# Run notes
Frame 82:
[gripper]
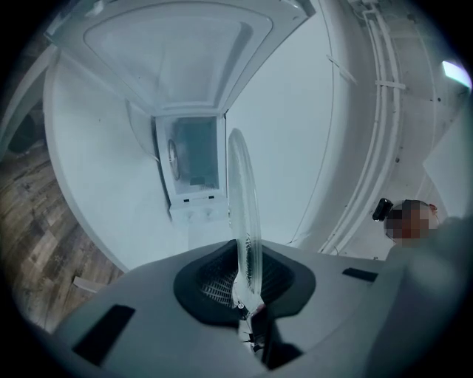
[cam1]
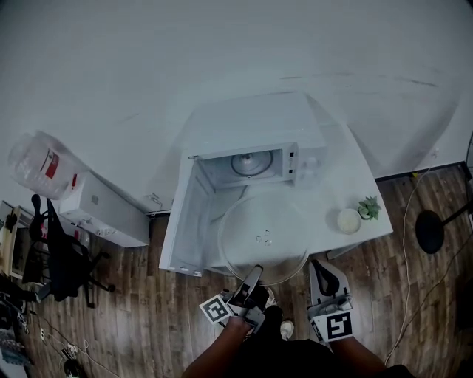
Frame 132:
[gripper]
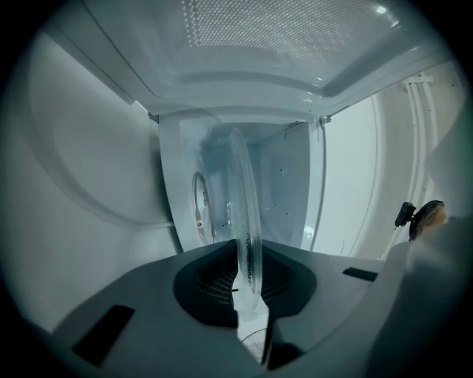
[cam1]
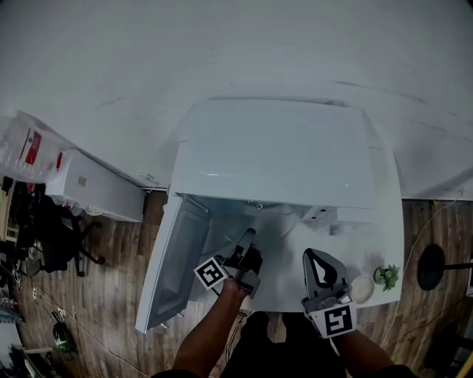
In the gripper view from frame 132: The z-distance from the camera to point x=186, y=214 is 148 mm.
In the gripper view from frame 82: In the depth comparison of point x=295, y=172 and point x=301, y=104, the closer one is point x=301, y=104.
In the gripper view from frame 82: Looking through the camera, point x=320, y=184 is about 1197 mm away.
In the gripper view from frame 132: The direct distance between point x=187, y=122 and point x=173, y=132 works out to 22 mm.
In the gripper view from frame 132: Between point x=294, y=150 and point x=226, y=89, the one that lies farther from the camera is point x=294, y=150.
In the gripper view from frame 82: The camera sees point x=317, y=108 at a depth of 735 mm.
